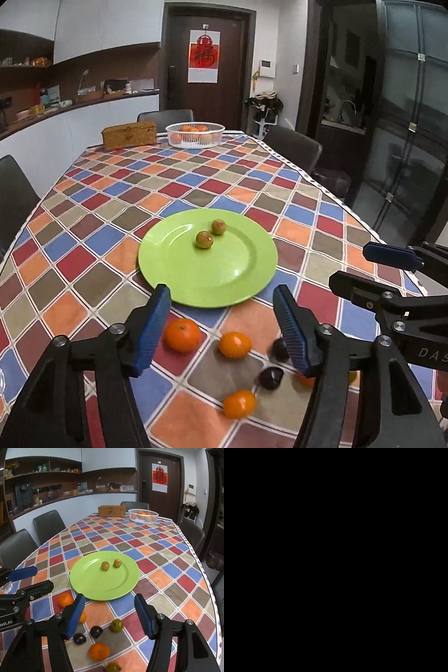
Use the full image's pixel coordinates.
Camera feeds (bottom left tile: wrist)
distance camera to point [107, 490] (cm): 178.1
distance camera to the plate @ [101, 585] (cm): 29.9
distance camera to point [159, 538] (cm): 55.6
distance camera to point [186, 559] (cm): 40.0
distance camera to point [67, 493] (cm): 148.1
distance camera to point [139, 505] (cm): 116.0
